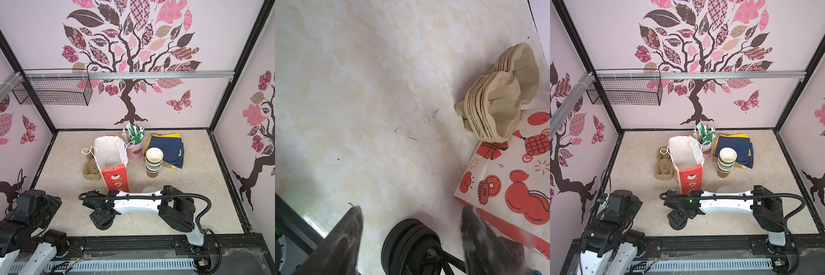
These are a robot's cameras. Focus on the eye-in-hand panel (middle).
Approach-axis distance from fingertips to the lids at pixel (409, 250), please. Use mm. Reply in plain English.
The lids at pixel (409, 250) lies ahead of the gripper tips, along the gripper axis, by 80 millimetres.
